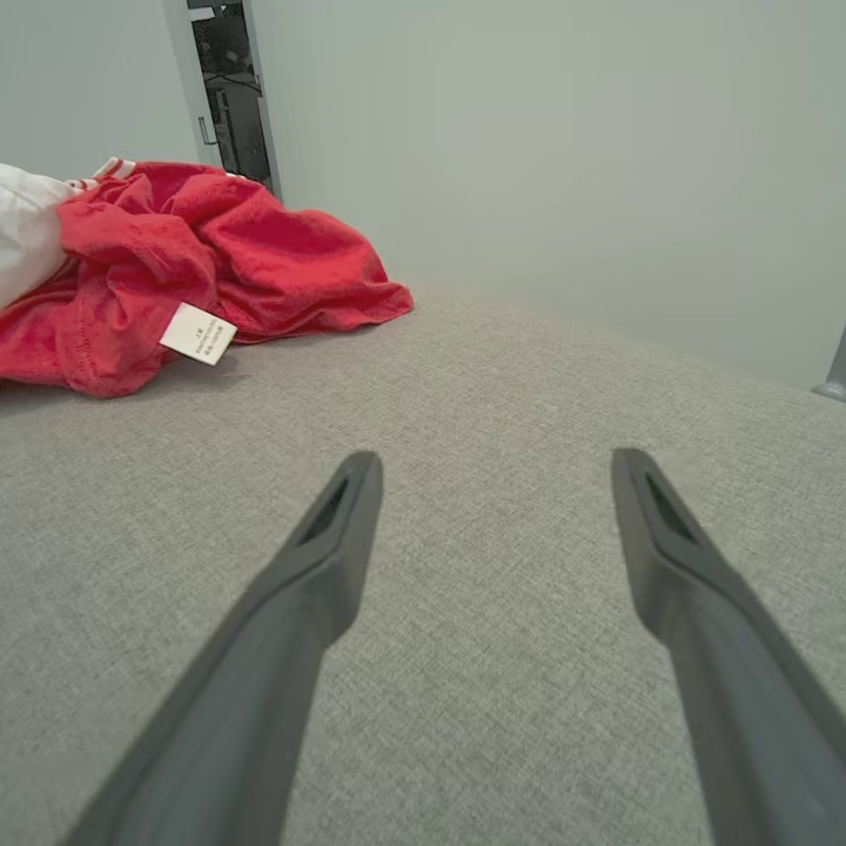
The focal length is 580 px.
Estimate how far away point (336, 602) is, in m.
0.083
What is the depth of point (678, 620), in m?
0.079
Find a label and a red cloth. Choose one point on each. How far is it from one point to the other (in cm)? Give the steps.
Label: at (200, 333), depth ≈ 32.2 cm
Red cloth: at (179, 236), depth ≈ 31.6 cm
Offset across the image ≈ 5.3 cm
Depth offset = 32.2 − 31.6 = 0.6 cm
Straight-line distance = √(offset across the image² + depth offset²) = √(5.3² + 0.6²) = 5.3 cm
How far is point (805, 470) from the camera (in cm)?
25.8
